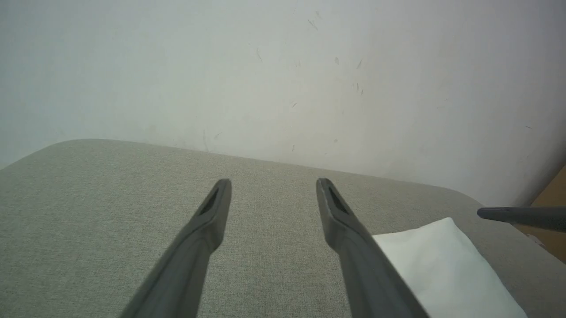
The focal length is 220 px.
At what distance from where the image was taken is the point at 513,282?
30.6cm

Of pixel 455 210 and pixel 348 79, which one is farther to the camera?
pixel 348 79

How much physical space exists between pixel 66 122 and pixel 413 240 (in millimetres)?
841

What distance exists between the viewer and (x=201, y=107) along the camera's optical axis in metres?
0.59

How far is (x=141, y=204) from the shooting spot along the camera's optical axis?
0.30 meters

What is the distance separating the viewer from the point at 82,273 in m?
0.20

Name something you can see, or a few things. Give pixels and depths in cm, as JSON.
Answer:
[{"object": "garment", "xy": [442, 265], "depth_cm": 25.5}]

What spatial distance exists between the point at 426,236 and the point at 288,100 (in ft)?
1.45

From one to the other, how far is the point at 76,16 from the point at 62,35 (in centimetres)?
6.0

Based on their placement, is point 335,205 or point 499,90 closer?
point 335,205

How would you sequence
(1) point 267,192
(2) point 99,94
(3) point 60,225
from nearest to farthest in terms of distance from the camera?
(3) point 60,225 < (1) point 267,192 < (2) point 99,94

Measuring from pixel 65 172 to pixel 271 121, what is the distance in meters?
0.44

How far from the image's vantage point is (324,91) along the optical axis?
0.60m

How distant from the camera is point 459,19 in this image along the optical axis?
544mm

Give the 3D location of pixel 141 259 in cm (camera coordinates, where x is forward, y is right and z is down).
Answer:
(22.9, -14.7, 11.2)

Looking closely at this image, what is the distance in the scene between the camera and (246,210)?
0.32 meters

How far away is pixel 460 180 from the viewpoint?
0.79 meters

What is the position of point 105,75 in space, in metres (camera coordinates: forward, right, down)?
(0.538, -0.436, -0.194)
